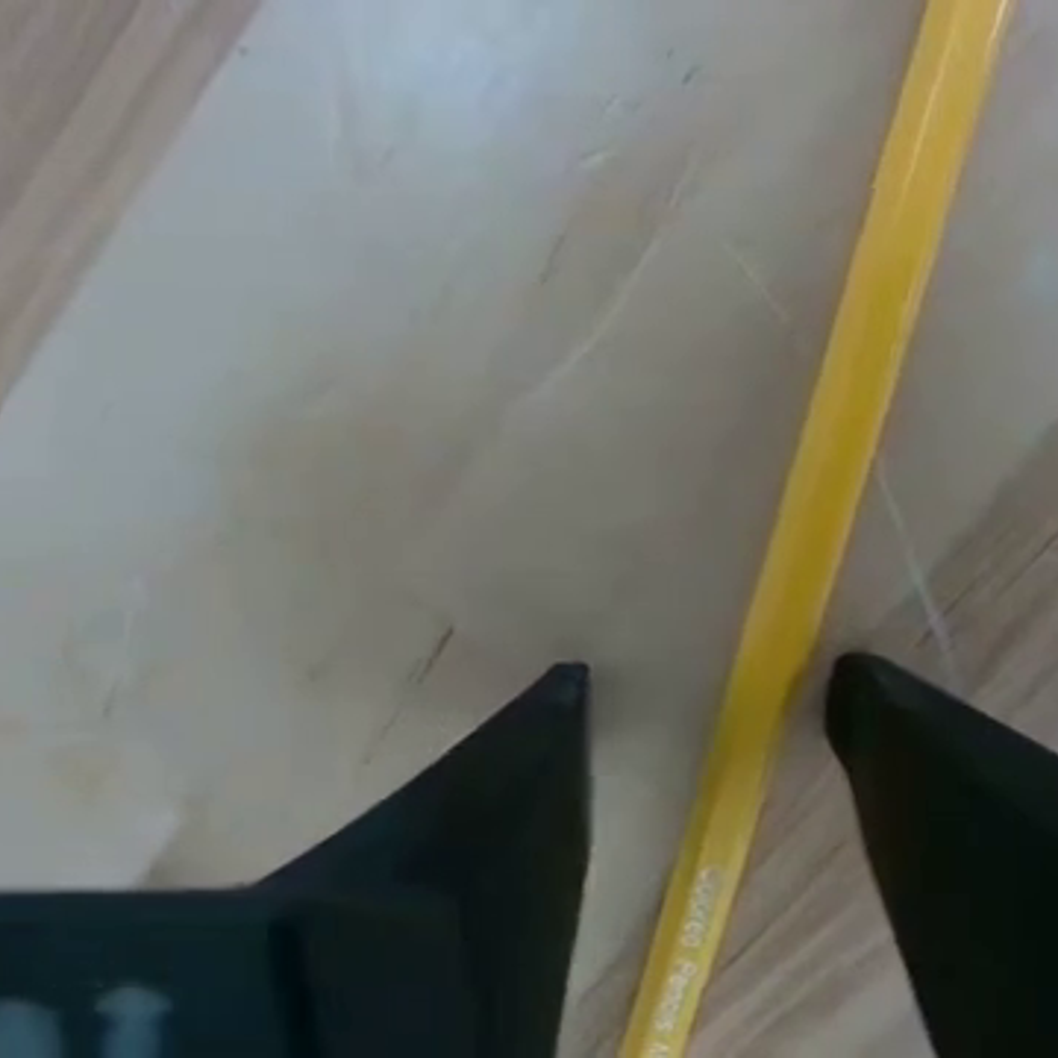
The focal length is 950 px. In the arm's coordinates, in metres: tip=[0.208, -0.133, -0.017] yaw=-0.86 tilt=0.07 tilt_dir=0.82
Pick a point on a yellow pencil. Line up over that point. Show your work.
Yellow pencil: at (833, 486)
Spot straight below the gripper: (717, 704)
Error right in the image ≈ 0.011 m
Error up in the image ≈ 0.026 m
Image right, in the arm's axes = (cos(yaw), sin(yaw)) = (cos(-0.86), sin(-0.86)) = (0.652, -0.758)
Image up, in the arm's axes = (-sin(yaw), cos(yaw)) = (0.758, 0.652)
Move = error right × image right + error up × image up = 0.011 × (0.652, -0.758) + 0.026 × (0.758, 0.652) = (0.027, 0.009) m
Target = tip + move = (0.208, -0.133) + (0.027, 0.009) = (0.235, -0.124) m
Distance to move = √(0.027² + 0.009²) = 0.028 m
Lined up before moving (within 0.02 m)? 0.028 ≥ 0.02, so no
